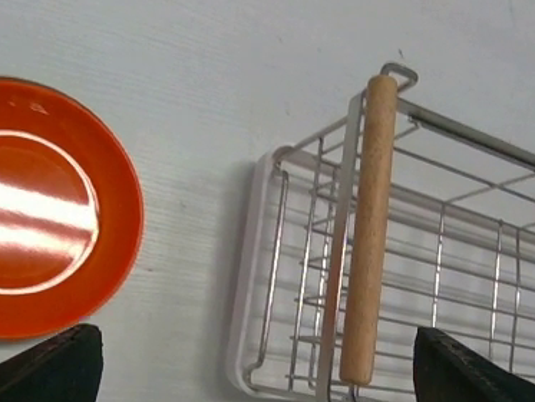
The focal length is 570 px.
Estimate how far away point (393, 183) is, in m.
0.49
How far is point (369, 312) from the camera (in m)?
0.25
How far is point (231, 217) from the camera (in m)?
0.42
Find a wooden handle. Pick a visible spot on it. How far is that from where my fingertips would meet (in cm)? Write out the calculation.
Where the fingertips would meet: at (254, 339), depth ≈ 14.9 cm
Wooden handle: at (369, 237), depth ≈ 25.5 cm
Forward = object depth − fingertip depth = 25.5 − 14.9 = 10.6 cm
Right of the fingertips ≈ 4.8 cm
Down from the fingertips ≈ -3.4 cm
Total distance = √(forward² + right² + down²) = √(10.6² + 4.8² + (-3.4)²) = 12.1 cm
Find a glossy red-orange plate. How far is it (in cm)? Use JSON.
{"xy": [0, 194], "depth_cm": 34.1}
